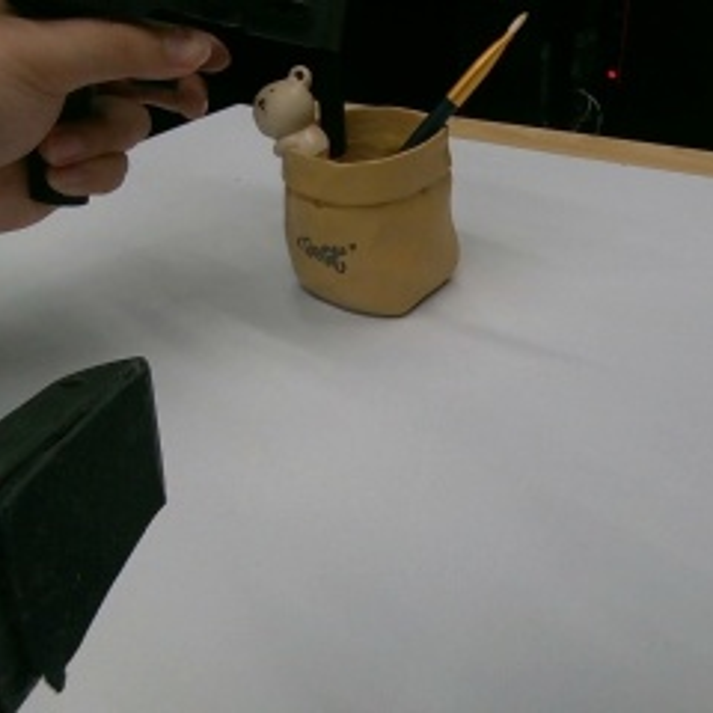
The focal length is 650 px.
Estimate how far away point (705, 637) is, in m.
0.17
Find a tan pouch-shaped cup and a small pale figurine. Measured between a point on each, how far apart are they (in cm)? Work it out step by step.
Tan pouch-shaped cup: at (372, 239), depth ≈ 27.9 cm
Small pale figurine: at (286, 108), depth ≈ 27.1 cm
Offset across the image ≈ 6.4 cm
Depth offset = 27.9 - 27.1 = 0.8 cm
Distance = √(offset across the image² + depth offset²) = √(6.4² + 0.8²) = 6.4 cm
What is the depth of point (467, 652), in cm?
17.1
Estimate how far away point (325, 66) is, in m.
0.29
